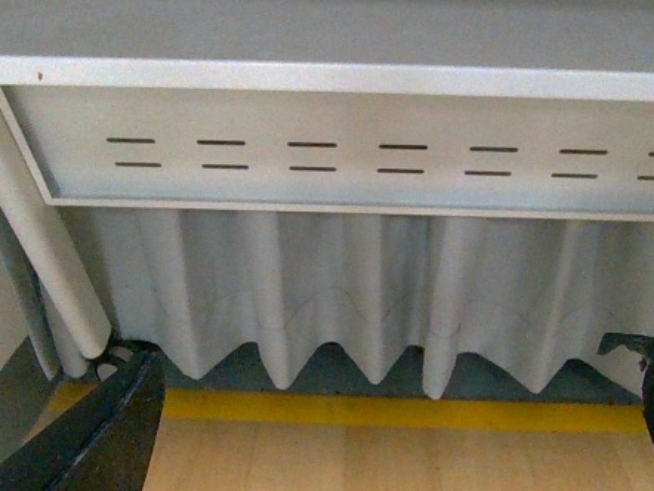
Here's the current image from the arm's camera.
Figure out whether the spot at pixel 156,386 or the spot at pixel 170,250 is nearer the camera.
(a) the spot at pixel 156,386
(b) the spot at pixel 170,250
a
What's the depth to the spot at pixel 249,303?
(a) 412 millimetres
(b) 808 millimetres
b
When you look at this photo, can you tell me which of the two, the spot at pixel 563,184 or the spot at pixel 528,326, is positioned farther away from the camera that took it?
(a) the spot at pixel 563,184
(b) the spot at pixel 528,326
b
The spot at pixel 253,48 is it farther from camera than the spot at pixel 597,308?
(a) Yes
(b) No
b
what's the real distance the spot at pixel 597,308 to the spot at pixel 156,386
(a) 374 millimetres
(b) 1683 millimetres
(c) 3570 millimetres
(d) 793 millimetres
d
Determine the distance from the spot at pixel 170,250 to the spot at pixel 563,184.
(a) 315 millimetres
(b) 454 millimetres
b
